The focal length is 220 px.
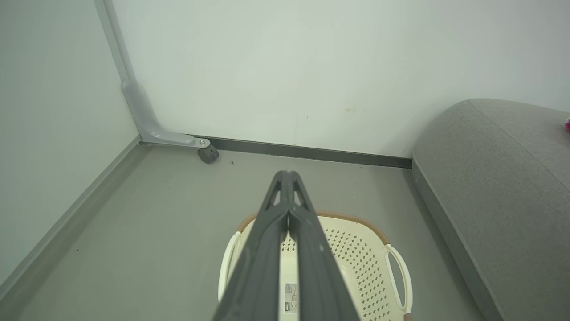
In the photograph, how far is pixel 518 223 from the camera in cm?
38.1

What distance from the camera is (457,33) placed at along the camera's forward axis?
0.509 metres

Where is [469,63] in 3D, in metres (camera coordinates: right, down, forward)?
(0.496, -0.287, 0.559)

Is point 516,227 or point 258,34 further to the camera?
point 258,34

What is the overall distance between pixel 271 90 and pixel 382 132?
0.399m

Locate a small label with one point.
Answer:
[290,296]

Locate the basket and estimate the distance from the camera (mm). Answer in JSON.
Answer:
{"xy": [356, 249], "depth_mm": 496}

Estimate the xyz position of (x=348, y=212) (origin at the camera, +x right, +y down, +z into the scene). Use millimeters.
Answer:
(192, 133, 660)

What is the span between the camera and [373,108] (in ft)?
2.184

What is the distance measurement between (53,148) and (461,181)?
2.987 feet

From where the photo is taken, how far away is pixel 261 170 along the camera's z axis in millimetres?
741

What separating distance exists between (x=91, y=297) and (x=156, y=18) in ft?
2.123

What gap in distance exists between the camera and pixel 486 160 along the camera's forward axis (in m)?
0.465

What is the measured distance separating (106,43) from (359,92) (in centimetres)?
67.3

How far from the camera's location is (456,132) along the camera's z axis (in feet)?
1.809

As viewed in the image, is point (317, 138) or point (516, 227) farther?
point (317, 138)

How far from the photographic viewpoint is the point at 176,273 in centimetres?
47.9

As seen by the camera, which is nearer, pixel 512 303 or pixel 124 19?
pixel 512 303

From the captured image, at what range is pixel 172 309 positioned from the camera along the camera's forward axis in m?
0.430
